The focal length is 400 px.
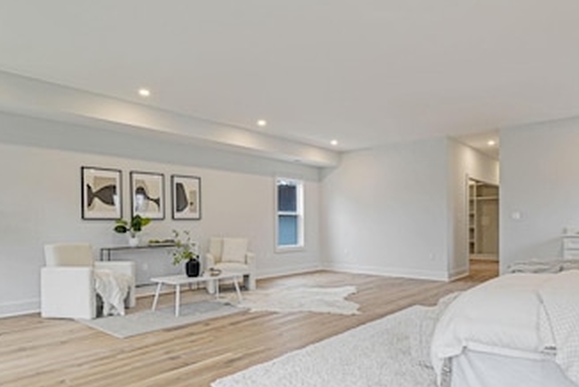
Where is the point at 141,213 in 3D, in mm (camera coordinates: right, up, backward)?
(-2226, -378, -6528)

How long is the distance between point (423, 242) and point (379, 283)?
130cm

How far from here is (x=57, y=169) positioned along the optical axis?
19.1 ft

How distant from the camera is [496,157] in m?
9.64

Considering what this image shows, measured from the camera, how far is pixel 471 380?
2029 mm

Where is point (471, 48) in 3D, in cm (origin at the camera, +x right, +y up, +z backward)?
(176, 134, -376)

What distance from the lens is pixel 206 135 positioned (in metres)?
6.64

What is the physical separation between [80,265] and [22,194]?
1.13m

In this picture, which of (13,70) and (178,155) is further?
(178,155)

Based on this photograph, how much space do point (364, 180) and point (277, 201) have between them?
1.91 meters

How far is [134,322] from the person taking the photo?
4.57 meters

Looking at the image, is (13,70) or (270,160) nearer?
(13,70)

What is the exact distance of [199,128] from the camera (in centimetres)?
658

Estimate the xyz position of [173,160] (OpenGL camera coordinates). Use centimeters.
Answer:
(-185, 48, -701)

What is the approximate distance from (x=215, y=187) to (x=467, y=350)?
599 centimetres

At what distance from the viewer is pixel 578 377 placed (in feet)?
5.31

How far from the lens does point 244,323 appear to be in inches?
172

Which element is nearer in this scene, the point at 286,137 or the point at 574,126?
the point at 574,126

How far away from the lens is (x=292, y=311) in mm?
4853

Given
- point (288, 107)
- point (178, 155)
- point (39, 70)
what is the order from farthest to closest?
point (178, 155)
point (288, 107)
point (39, 70)

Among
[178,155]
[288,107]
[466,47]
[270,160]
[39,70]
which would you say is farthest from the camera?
[270,160]

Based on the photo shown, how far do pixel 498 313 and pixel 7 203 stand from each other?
5.69 m

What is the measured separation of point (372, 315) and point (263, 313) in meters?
1.32
